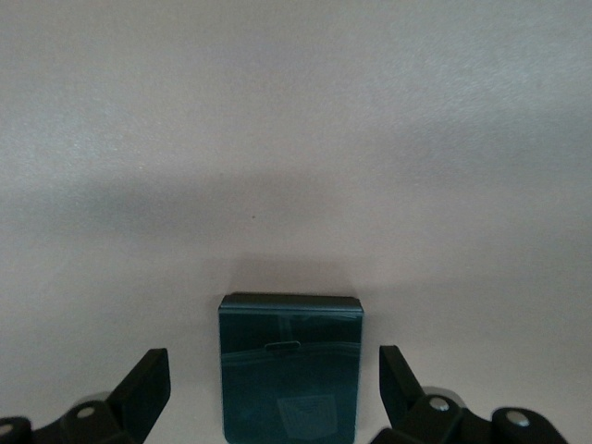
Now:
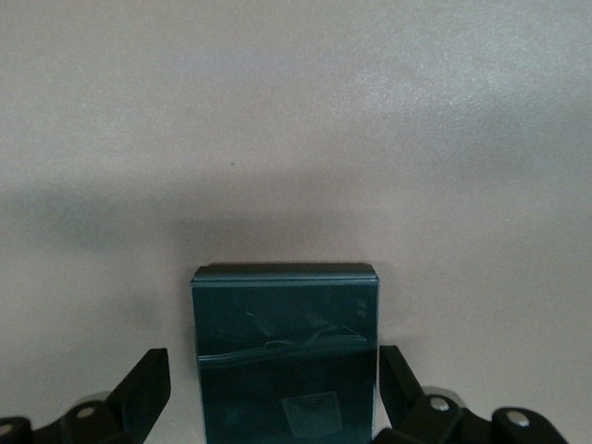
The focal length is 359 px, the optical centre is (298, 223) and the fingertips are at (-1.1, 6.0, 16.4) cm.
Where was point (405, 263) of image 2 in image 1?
[388, 290]
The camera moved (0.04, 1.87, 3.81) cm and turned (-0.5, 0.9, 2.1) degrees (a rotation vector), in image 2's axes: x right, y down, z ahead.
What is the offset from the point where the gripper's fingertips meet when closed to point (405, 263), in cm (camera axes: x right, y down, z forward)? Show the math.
In image 1: (388, 290)
Lens distortion: small
Without the rotation = (388, 290) rotated by (0.5, -0.9, -2.1) degrees = (384, 283)
Shift in x = 384 − 405 = -21 px
Pixels from centre = 384 − 298 = 86 px
Depth = (focal length × move right − pixels from centre × move ahead) ÷ shift = (359 × 0.04 − 86 × 3.81) ÷ (-21) = (14.36 − 327.66) ÷ (-21) = -313.3 ÷ (-21) = 14.9 cm
Right of the camera = (x − centre x) × depth ÷ focal length = (405 − 298) × 14.9 ÷ 359 = 4.4 cm
Down from the camera = (y − centre y) × depth ÷ focal length = (263 − 223) × 14.9 ÷ 359 = 1.7 cm
Offset = (right, down, depth) − fingertips = (4.4, 1.7, 14.9) − (-1.1, 6.0, 16.4) = (5.5, -4.3, -1.5) cm
Between the fingers? no
